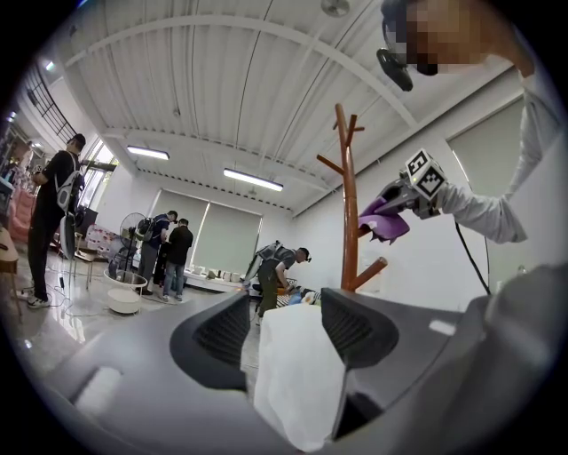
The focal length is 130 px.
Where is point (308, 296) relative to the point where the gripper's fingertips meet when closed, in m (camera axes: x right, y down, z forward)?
(0.415, 1.325, 2.307)

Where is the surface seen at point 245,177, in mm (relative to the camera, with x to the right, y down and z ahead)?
(-750, -883, 2290)

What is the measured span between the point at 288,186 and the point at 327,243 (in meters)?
1.610

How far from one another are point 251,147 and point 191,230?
2.864 meters

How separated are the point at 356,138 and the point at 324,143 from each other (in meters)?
0.489

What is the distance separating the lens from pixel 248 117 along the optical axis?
1558mm

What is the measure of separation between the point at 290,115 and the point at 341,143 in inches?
64.84

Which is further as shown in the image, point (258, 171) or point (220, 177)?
point (220, 177)

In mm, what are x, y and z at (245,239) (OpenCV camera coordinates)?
(-1235, 408, 3885)

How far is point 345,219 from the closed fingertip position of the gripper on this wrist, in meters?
0.232

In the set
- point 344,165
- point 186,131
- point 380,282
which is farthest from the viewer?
point 186,131

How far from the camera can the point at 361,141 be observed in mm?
1649

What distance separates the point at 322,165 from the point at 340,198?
2.418ft

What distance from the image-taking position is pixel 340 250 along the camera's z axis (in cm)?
219.9

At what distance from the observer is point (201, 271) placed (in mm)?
3161

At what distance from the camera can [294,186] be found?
3108 millimetres

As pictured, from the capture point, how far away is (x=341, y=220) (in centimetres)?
237.3

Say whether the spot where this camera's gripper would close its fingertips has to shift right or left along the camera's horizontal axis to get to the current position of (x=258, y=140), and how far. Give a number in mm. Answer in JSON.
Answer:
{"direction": "left", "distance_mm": 469}

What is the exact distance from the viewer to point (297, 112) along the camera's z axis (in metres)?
1.430

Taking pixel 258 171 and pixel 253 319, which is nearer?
pixel 253 319

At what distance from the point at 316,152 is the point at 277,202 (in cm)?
218.8

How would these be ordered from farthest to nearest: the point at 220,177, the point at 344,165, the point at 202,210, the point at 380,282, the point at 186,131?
1. the point at 202,210
2. the point at 220,177
3. the point at 186,131
4. the point at 380,282
5. the point at 344,165

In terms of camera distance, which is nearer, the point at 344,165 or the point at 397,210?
the point at 397,210

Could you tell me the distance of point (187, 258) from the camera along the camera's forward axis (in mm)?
3165

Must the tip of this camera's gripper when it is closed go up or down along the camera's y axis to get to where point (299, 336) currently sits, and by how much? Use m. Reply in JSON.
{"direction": "down", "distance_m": 0.108}

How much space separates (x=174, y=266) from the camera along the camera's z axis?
197.6 cm

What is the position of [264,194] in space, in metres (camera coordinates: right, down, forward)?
(-0.636, -0.890, 3.661)
